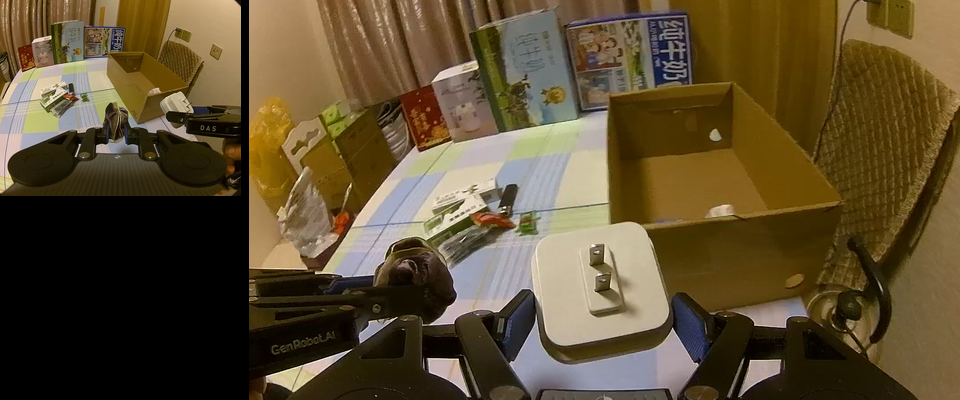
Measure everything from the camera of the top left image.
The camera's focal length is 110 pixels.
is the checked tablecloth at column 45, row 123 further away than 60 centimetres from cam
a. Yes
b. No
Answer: b
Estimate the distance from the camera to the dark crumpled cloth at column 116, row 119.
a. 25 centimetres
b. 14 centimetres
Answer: b
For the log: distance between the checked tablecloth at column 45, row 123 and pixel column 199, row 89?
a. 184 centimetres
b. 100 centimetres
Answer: b
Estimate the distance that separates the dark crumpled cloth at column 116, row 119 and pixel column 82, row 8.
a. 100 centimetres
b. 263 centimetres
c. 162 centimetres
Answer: c
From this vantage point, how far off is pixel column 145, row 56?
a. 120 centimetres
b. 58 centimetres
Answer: b
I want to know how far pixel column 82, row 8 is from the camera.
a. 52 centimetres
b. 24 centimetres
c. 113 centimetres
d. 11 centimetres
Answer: c
